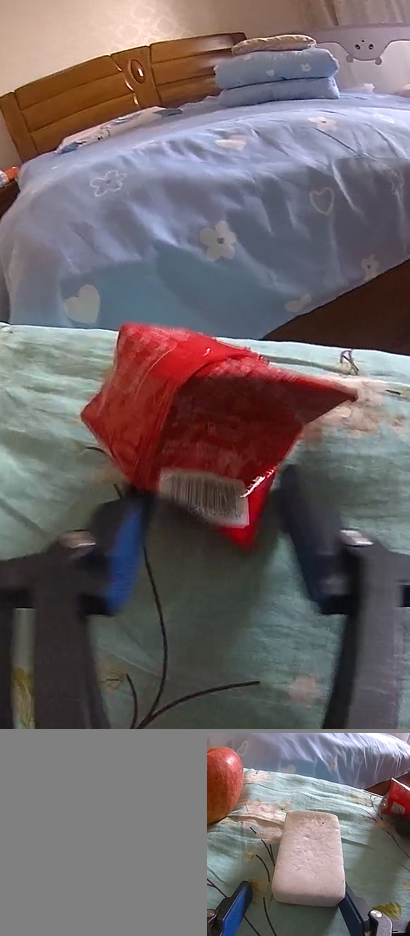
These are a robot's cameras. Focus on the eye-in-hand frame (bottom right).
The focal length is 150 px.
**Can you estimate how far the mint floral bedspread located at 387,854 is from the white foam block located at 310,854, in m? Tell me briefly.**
Close to 0.099 meters.

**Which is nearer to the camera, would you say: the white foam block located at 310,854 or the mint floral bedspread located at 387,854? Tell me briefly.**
The white foam block is in front.

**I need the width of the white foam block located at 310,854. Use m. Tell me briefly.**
Maybe 0.046 meters.

